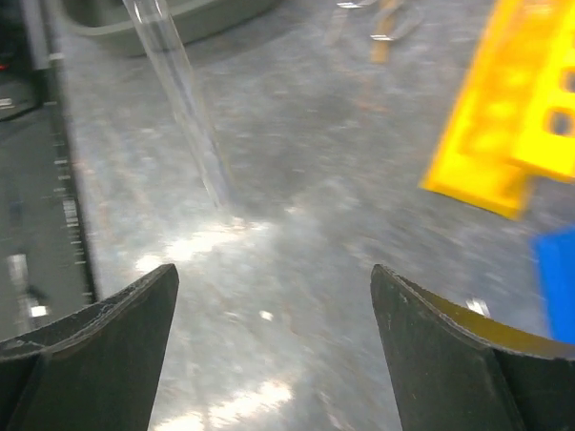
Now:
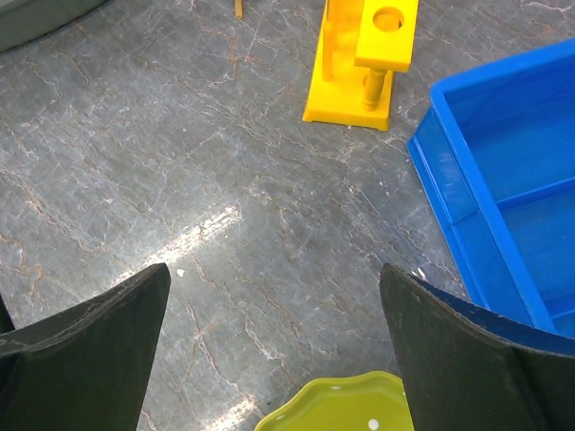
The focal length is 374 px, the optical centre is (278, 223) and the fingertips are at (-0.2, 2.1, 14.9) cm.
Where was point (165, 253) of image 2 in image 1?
[256, 290]
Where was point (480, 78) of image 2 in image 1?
out of view
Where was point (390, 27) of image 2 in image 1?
[558, 128]
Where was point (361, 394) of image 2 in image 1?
out of view
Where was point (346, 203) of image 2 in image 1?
[451, 288]
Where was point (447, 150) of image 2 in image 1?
out of view
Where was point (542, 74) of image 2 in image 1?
out of view
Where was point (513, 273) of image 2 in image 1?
out of view
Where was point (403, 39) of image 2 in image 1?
[570, 148]
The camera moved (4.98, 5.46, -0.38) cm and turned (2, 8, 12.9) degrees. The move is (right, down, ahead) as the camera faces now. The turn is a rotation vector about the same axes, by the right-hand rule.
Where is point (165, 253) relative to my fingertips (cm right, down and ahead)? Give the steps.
Match in image 1: (256, 290)
Lens distortion: small
Corrected for the turn = (256, 290) rotated by (-2, -8, -12.9) degrees = (220, 314)
Shift in y = 314 - 253 = 61 px
Pixels from centre = 314 - 223 = 91 px
Depth = (focal length · move down - pixels from centre · move ahead) / shift = (374 · 5.46 - 91 · (-0.38)) / 61 = (2042.04 - (-34.58)) / 61 = 2076.62 / 61 = 34.0 cm
Right of the camera = (x - centre x) · depth / focal length = (165 - 278) · 34.0 / 374 = -10.3 cm
Down from the camera = (y - centre y) · depth / focal length = (253 - 223) · 34.0 / 374 = 2.7 cm
Offset = (right, down, depth) - fingertips = (-10.3, 2.7, 34.0) - (-0.2, 2.1, 14.9) = (-10.1, 0.6, 19.1) cm
Would closing now pinch that exact spot? no
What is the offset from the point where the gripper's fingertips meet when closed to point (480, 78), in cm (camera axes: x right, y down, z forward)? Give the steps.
Match in image 1: out of view, so can't triangulate
Estimated depth ≈ 25.7 cm
Right of the camera = (x - centre x) · depth / focal length = (480 - 278) · 25.7 / 374 = 13.9 cm
Down from the camera = (y - centre y) · depth / focal length = (78 - 223) · 25.7 / 374 = -10.0 cm
Offset = (right, down, depth) - fingertips = (13.9, -10.0, 25.7) - (-0.2, 2.1, 14.9) = (14.1, -12.1, 10.8) cm
Would closing now pinch that exact spot? no
